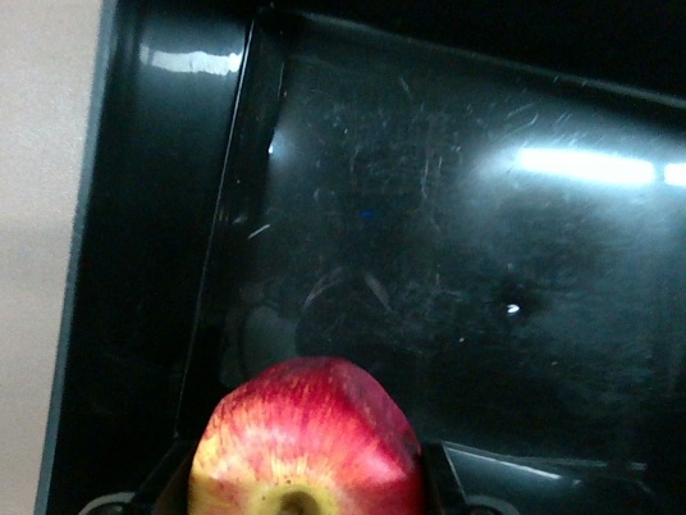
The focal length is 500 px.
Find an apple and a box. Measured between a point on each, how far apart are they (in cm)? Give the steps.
Apple: at (306, 477), depth ≈ 12.6 cm
Box: at (146, 236), depth ≈ 17.9 cm
Offset across the image ≈ 9.1 cm
Depth offset = 17.9 - 12.6 = 5.3 cm
Distance = √(offset across the image² + depth offset²) = √(9.1² + 5.3²) = 10.5 cm
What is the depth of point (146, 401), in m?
0.212
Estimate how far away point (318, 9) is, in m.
0.215
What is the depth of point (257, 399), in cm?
13.5
